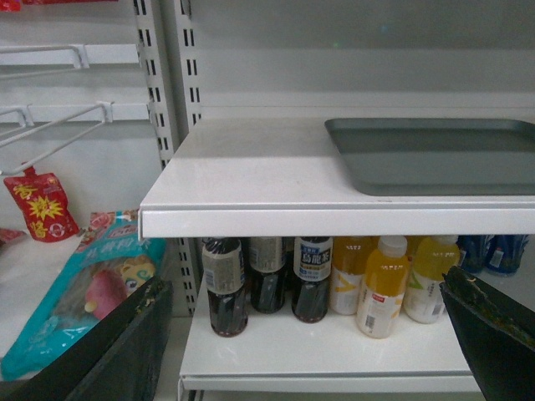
Question: which one is more distant the blue-green bag or the red snack pouch
Answer: The red snack pouch

Question: Work out how long the red snack pouch is.
Answer: About 157 millimeters

Question: How wide is the red snack pouch, so I know how far to open the claw?
Answer: About 94 millimeters

